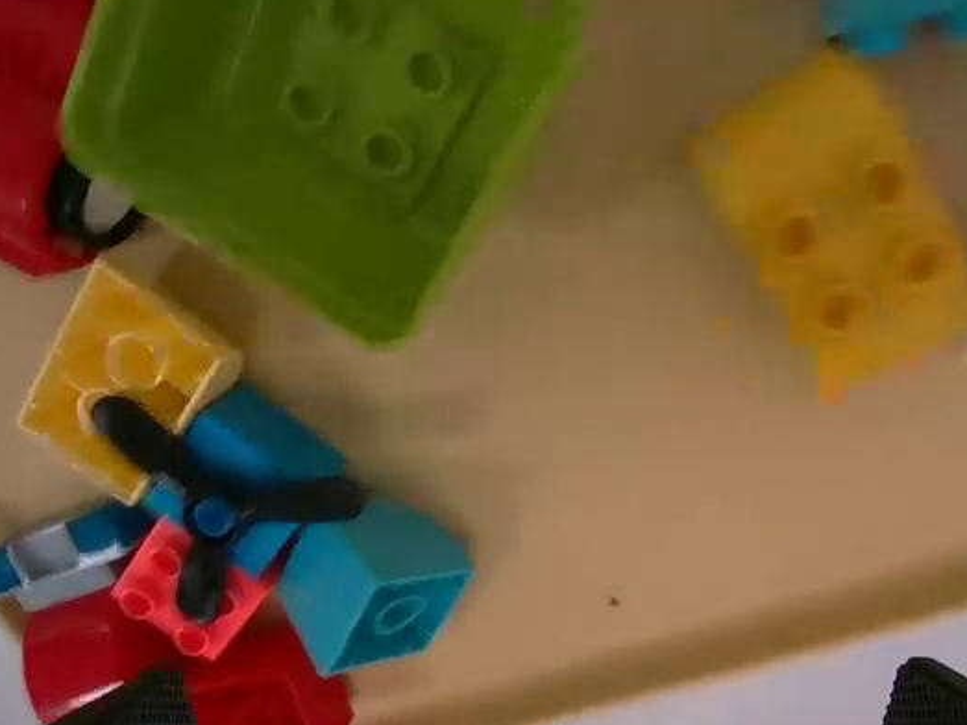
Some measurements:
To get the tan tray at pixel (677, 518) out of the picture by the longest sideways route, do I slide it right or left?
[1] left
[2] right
1
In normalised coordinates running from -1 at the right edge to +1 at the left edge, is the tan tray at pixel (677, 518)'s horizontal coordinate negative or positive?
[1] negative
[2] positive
1
